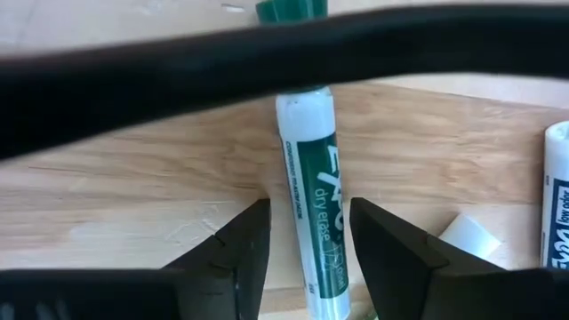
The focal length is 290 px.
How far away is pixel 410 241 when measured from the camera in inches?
2.79

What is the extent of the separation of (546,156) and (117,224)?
15.4 centimetres

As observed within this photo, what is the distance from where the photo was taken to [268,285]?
109mm

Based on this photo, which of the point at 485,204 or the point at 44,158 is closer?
the point at 44,158

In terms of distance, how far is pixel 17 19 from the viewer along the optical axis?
0.063 metres

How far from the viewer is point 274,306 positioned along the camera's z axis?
11.3 cm

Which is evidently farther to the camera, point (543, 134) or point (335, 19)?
point (543, 134)

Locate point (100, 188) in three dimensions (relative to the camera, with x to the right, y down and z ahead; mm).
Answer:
(-53, 7, 82)

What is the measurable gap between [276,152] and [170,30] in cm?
4.3

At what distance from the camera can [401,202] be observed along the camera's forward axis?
0.104 meters

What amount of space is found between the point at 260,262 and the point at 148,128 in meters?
0.050

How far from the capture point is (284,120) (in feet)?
0.268

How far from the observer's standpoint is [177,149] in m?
0.081

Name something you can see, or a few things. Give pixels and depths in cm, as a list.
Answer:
- green marker [313, 223]: 9.2 cm

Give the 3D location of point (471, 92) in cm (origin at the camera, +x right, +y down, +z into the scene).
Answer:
(5.9, -2.2, 9.1)

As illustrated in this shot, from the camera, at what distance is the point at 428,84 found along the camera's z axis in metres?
0.088

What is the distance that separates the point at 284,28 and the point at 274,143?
0.033 meters

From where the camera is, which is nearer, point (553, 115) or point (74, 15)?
point (74, 15)
